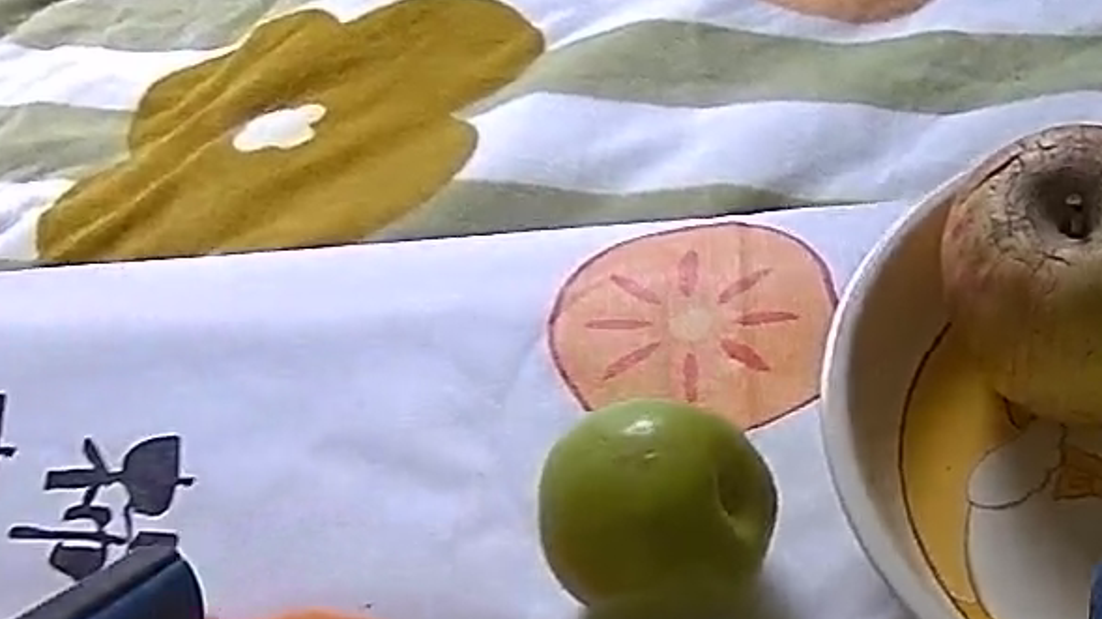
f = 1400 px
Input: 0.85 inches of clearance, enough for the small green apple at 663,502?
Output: nope
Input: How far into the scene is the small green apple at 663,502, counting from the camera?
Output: 11.7 inches
